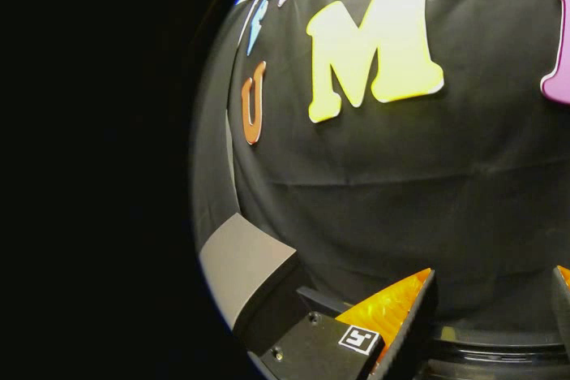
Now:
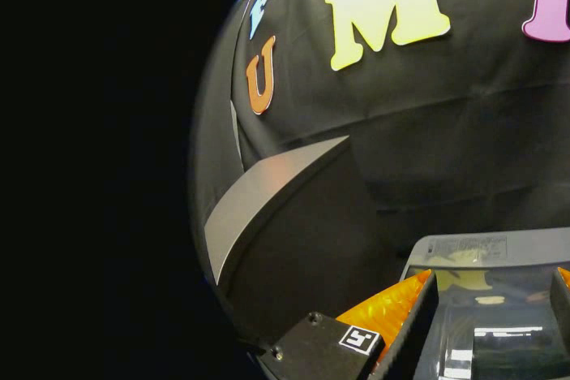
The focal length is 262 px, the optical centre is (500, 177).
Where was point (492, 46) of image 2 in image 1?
[498, 110]
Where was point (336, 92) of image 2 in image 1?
[316, 145]
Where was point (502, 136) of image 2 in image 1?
[505, 221]
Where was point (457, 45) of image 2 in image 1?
[454, 107]
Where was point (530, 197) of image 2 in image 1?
[536, 281]
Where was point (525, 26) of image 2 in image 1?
[545, 83]
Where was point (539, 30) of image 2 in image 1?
[562, 89]
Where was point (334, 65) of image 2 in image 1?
[312, 115]
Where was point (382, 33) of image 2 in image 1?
[362, 84]
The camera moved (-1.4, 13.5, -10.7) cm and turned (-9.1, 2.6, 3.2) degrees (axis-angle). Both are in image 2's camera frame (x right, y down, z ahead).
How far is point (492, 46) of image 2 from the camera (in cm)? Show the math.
Same point in image 1: (498, 110)
Lens distortion: too large to triangulate
Estimated depth ≈ 52.9 cm
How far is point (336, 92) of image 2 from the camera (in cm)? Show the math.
Same point in image 1: (316, 145)
Lens distortion: too large to triangulate
Estimated depth ≈ 56.5 cm
